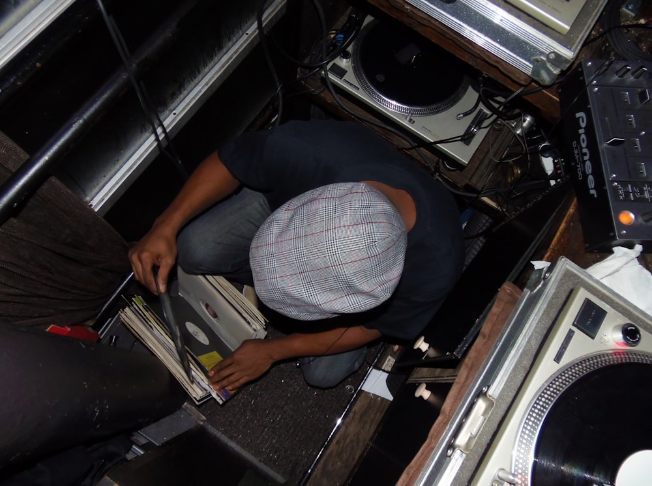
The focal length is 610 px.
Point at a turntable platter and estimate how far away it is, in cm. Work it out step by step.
Pixel: (407, 70)
Edges: (356, 44), (461, 98)
Size in the image = sqrt((461 - 356)^2 + (98 - 44)^2) = 118 px
True size: about 28.8 cm
Distance from the camera = focal length * true size / size in the image = 610 * 28.8 / 118 = 148.9 cm
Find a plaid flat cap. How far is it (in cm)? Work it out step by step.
Pixel: (328, 253)
Edges: (254, 284), (403, 221)
Size in the image = sqrt((403 - 254)^2 + (284 - 221)^2) = 162 px
True size: about 27.9 cm
Distance from the camera = focal length * true size / size in the image = 610 * 27.9 / 162 = 105.1 cm
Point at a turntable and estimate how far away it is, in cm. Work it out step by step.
Pixel: (414, 87)
Edges: (353, 42), (483, 138)
Size in the image = sqrt((483 - 353)^2 + (138 - 42)^2) = 162 px
True size: about 39.7 cm
Distance from the camera = focal length * true size / size in the image = 610 * 39.7 / 162 = 149.5 cm
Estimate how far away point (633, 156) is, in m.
1.08
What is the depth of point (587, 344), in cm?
88.3
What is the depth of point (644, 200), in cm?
105.5
